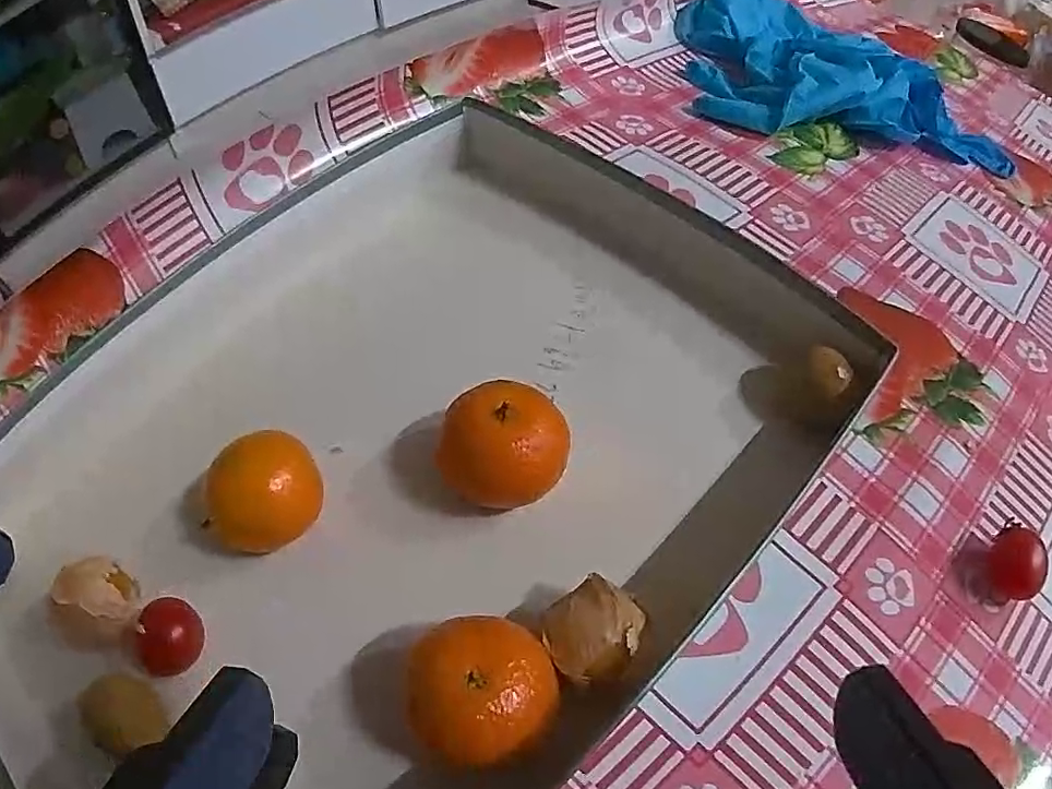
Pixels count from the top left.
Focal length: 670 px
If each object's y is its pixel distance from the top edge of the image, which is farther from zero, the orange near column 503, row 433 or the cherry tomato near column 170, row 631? the cherry tomato
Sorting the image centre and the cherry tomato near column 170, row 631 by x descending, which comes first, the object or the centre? the centre
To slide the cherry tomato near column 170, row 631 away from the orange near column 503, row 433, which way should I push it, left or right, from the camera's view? left
